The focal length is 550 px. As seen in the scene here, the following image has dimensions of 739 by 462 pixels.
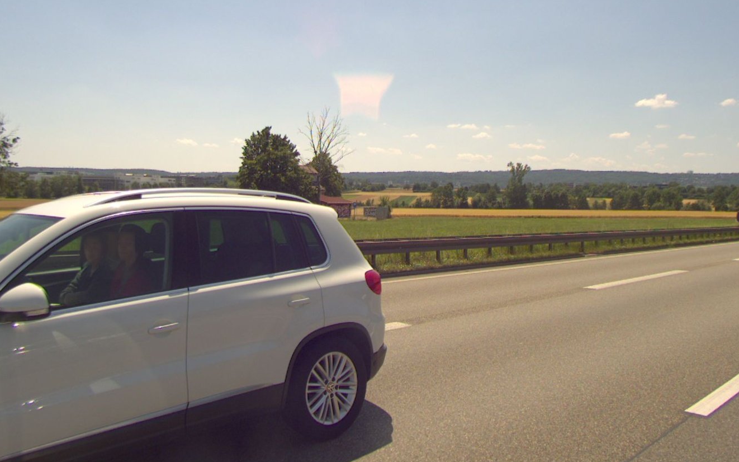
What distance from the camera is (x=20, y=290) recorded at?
2.83 meters

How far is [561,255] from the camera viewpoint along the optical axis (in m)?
19.9

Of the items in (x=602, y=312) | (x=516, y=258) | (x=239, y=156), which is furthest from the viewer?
(x=239, y=156)

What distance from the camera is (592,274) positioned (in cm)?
1434

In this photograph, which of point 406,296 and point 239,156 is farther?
point 239,156

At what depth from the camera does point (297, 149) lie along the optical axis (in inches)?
3099

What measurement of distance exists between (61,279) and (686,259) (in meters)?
20.5

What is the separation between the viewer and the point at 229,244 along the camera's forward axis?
3701 mm

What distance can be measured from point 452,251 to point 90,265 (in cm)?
1474

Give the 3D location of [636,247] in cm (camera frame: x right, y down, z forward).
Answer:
(1136, 65, 2486)

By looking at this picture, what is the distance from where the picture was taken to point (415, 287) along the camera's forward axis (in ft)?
37.6

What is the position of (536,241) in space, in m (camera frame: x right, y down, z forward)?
(5.55, 0.32, 19.19)

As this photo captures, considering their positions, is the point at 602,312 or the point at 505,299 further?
the point at 505,299

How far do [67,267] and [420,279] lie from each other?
10.1 meters

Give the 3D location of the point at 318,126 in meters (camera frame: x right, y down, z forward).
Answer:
(-7.40, -14.34, 78.52)

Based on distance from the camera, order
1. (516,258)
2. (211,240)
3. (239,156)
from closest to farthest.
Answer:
(211,240), (516,258), (239,156)

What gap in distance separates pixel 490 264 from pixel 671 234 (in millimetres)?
18325

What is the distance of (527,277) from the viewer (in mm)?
13563

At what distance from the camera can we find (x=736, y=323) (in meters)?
8.27

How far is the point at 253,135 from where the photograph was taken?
7748 cm

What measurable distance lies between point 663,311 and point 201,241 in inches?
310

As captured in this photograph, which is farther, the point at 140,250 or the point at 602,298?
the point at 602,298

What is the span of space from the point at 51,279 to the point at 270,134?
247 ft
